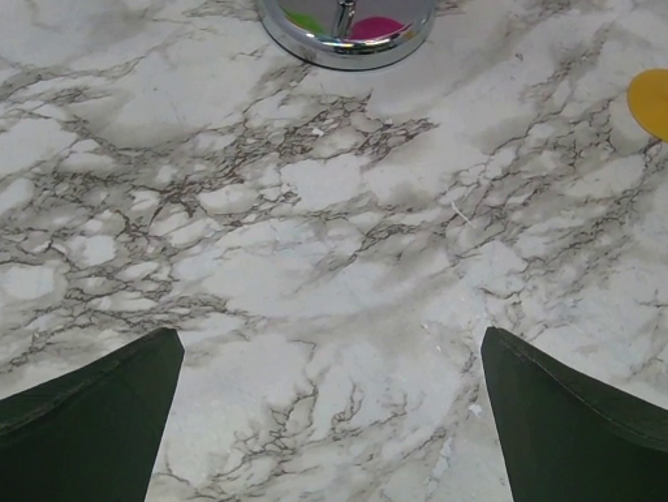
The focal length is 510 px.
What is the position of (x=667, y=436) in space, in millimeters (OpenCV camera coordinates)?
(47, 26, 68)

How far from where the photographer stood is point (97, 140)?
14.63 inches

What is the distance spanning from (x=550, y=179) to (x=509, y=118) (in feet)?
0.195

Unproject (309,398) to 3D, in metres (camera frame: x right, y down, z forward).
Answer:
(-0.015, 0.090, 0.309)

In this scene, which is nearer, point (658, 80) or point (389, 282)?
point (389, 282)

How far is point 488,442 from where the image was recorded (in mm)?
303

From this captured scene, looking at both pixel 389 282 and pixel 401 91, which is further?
pixel 401 91

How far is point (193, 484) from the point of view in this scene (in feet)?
0.941

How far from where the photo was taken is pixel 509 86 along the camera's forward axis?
1.349 feet

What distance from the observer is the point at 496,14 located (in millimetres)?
441

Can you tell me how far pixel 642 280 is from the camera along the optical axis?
1.149 feet

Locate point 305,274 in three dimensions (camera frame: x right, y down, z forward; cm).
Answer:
(-1.9, 1.6, 34.0)

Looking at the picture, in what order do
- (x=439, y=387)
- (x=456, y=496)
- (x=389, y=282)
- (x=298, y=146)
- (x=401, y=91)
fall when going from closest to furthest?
(x=456, y=496) → (x=439, y=387) → (x=389, y=282) → (x=298, y=146) → (x=401, y=91)

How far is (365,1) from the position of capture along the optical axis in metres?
0.410

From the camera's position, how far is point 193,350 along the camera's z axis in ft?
1.039

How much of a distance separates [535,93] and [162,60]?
0.295 metres

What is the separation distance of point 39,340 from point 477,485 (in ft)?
0.915

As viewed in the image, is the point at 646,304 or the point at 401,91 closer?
the point at 646,304

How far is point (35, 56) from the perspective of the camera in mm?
397

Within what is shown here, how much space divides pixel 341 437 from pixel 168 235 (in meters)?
0.173

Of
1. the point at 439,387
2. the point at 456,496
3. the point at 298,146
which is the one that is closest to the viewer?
the point at 456,496

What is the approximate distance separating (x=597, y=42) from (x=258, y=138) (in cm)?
30.4
